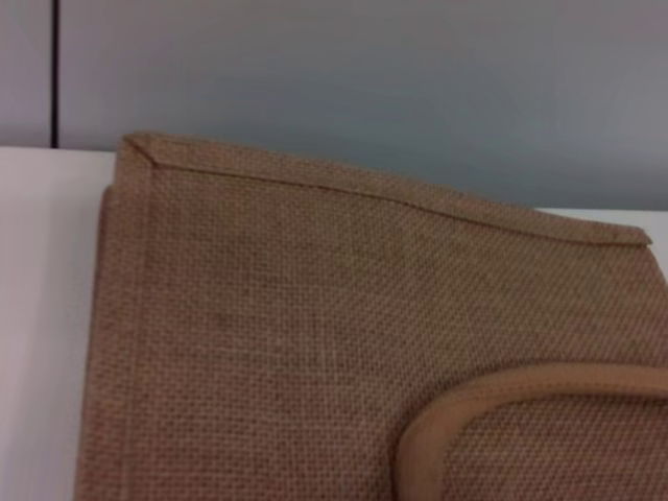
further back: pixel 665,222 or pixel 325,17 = Pixel 665,222
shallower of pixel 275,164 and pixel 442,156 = Pixel 275,164
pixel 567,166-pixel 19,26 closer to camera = Pixel 19,26
